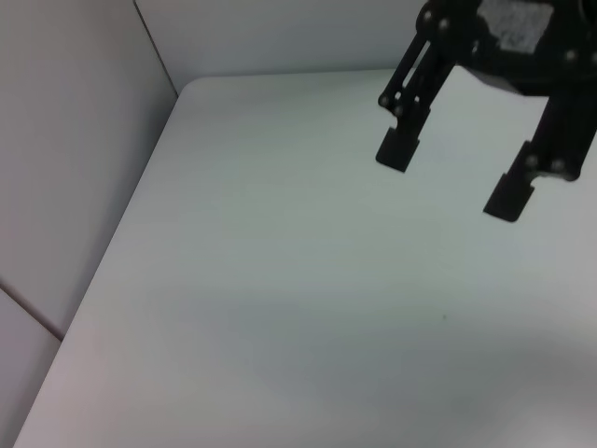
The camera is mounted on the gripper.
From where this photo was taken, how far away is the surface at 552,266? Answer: 52.1 centimeters
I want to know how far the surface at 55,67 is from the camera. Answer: 58.7 centimeters
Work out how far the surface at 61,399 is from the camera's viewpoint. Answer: 52.5 centimeters
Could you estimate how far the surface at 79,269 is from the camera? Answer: 63.3 centimeters
